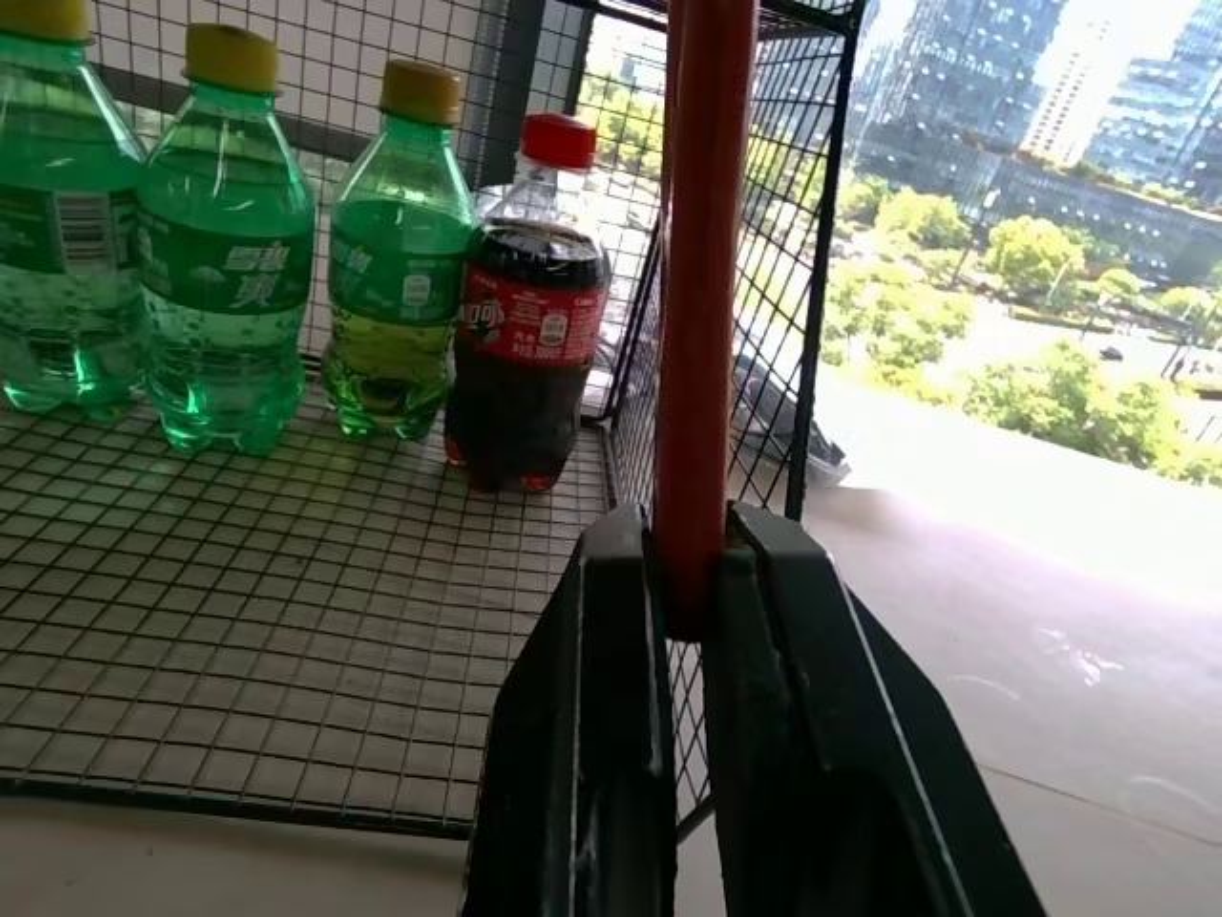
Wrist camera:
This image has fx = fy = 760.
the red-and-white label width across: 0.031 meters.
est. length of the red-and-white label: 0.057 meters.
lens-to-red-and-white label distance: 0.309 meters.
